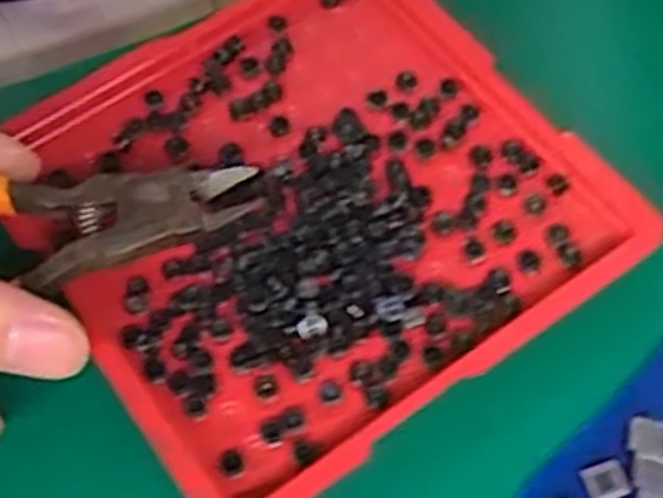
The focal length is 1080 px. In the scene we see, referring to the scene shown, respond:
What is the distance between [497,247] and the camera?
0.21 metres

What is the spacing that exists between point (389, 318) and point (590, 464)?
0.144ft

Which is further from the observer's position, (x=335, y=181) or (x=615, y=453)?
(x=335, y=181)

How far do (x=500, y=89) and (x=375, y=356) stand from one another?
2.46 inches

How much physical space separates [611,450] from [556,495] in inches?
0.51

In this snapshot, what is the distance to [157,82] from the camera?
0.23 metres

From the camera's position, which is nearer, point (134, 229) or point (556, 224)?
point (134, 229)

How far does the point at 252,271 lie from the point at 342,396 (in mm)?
30

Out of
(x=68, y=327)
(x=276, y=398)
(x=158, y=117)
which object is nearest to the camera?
(x=68, y=327)

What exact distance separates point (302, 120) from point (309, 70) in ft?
0.04

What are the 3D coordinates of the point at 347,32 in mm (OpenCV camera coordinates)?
(4, -48, 238)

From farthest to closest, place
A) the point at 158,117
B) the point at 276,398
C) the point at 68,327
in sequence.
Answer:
the point at 158,117, the point at 276,398, the point at 68,327

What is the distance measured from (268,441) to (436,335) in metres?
0.04

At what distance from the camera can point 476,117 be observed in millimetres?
223

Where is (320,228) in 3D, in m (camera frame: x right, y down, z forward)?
(-0.002, -0.004, 0.209)

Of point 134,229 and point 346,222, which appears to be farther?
point 346,222

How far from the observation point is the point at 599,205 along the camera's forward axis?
210 mm

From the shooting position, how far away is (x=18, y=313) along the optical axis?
0.17 metres

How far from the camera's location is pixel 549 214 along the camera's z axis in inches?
8.38

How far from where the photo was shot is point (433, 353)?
7.78 inches

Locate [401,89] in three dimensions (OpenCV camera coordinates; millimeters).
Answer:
(15, -34, 229)

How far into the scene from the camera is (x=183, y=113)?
0.750 ft

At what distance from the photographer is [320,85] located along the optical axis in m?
0.23
